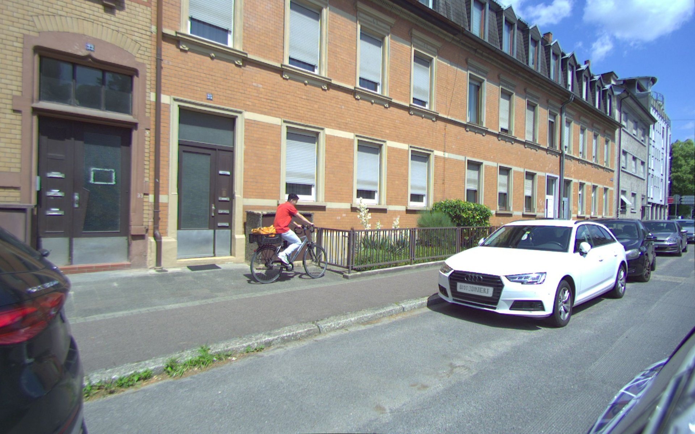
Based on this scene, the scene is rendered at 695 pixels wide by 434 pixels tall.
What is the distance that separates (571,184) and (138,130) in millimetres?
21719

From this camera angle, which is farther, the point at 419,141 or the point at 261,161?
the point at 419,141

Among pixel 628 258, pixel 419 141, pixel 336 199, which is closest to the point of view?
pixel 628 258

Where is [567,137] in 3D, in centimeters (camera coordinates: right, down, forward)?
(1222, -395, 1959)

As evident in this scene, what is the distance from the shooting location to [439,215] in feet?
35.6

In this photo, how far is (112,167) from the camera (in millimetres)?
6934

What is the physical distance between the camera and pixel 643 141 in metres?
31.5

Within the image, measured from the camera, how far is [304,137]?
9.58 m

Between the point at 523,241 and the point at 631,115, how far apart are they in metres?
29.8

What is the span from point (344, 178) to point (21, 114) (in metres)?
6.90

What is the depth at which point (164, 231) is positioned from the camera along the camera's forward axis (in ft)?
24.1

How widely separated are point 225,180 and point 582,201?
22.2 metres

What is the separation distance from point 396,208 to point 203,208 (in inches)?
236

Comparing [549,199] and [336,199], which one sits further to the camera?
[549,199]

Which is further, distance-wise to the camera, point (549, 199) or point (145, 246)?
point (549, 199)

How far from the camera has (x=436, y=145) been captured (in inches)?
503

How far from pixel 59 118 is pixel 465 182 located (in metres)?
12.3

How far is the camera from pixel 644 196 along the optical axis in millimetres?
31916

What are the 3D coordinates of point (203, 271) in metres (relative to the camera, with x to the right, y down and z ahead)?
(-2.82, 1.13, 7.27)

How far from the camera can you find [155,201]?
23.4 ft

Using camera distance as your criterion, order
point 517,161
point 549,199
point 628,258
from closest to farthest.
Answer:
point 628,258 < point 517,161 < point 549,199

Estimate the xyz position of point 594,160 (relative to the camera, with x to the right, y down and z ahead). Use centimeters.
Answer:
(1564, -316, 2233)

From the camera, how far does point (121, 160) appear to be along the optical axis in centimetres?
704
